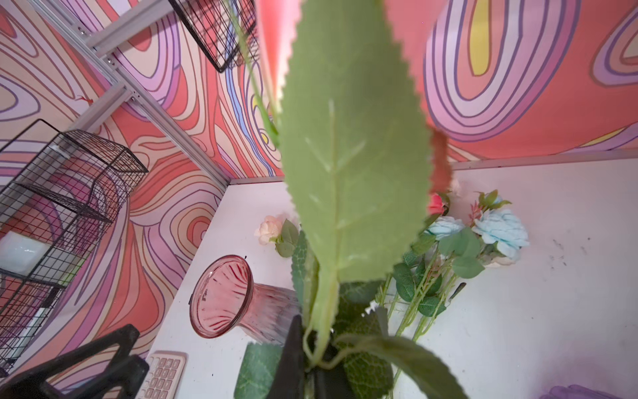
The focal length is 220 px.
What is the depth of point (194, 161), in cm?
75.3
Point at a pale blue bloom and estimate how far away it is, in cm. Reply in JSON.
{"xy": [499, 227], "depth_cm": 30.4}
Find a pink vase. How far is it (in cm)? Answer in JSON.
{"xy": [231, 301], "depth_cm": 34.1}
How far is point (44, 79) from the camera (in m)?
0.456
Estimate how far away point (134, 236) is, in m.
0.596
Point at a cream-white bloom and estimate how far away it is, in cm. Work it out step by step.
Position in the image: (269, 230)
Endpoints: (259, 243), (277, 219)
Apparent span = √((277 - 259)² + (243 - 219)²) = 30 px
Actual span ≈ 7.0 cm
Distance = focal length · actual span / apparent span = 220 · 7.0 / 30 = 51.3 cm
